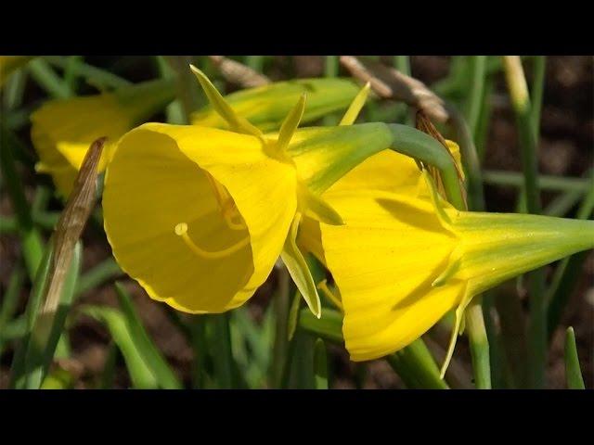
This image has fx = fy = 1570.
farther object (the green stem at x=534, y=209 | the spot at pixel x=242, y=347): spot at pixel x=242, y=347
distance from camera to the flower stem at x=280, y=327 (inches): 10
the spot at pixel x=193, y=297 depth estimate (inches): 7
